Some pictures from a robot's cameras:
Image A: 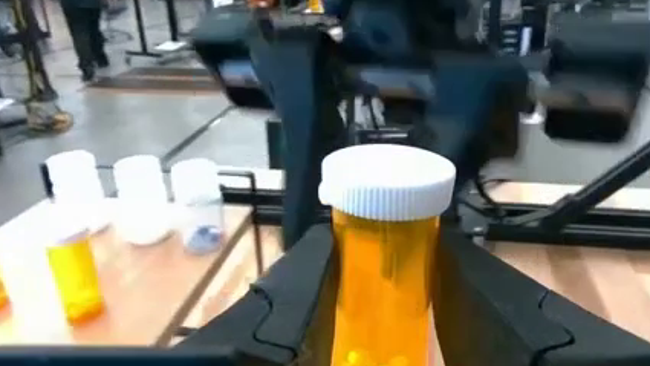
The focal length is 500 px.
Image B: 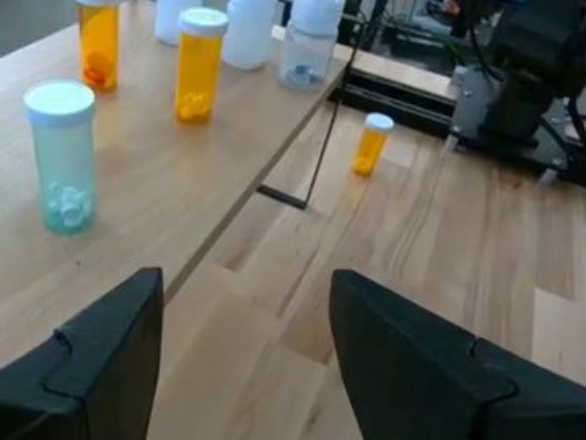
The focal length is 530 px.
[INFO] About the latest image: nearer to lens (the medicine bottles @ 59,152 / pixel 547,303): medicine bottles @ 59,152
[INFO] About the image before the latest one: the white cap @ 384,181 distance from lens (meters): 0.09
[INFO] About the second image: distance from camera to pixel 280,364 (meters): 0.37
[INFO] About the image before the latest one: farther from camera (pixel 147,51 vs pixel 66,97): pixel 147,51
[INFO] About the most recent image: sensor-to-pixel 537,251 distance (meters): 0.53
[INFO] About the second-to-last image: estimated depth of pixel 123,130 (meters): 3.75
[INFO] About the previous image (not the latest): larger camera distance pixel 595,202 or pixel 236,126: pixel 236,126
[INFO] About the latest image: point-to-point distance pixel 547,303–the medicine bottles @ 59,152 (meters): 0.42
